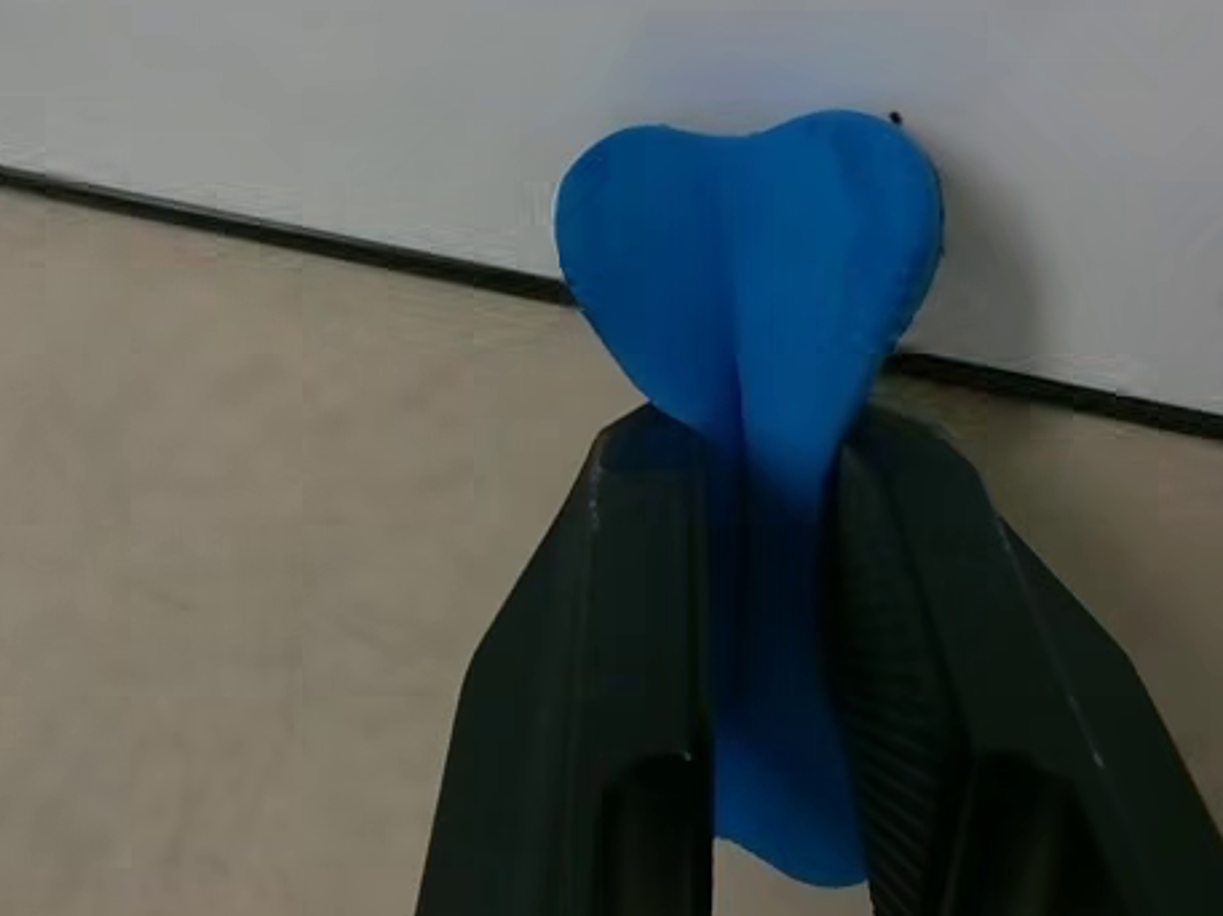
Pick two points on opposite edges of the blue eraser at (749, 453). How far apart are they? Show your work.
Physical size ≈ 6.4 cm
Endpoints: (749, 135), (749, 847)
Apparent size = 847 - 135 = 712 px
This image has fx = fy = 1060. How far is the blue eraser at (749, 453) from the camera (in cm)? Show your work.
Distance = focal length * physical size / apparent size = 1060 * 6.4 / 712 = 9.5 cm
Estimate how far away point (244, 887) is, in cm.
11.8
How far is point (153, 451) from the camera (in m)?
0.128
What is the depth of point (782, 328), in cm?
9.0
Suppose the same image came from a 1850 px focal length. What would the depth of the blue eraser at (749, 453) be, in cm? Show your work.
Distance = focal length * physical size / apparent size = 1850 * 6.4 / 712 = 16.6 cm
